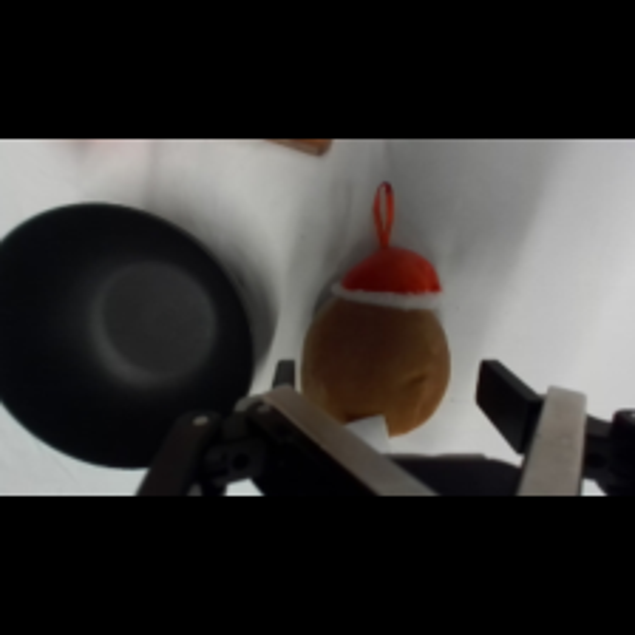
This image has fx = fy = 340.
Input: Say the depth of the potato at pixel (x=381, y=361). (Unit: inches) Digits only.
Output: 7.6
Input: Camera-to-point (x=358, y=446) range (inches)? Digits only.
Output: 3.4
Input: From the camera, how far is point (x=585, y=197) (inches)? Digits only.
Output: 9.6
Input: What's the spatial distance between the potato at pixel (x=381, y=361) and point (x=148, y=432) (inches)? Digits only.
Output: 7.0
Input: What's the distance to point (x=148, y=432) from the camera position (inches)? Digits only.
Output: 9.8
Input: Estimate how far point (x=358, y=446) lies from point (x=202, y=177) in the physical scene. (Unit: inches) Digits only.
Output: 8.9
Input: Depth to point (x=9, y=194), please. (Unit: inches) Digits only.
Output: 9.7
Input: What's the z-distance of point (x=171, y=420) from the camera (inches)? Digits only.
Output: 10.1
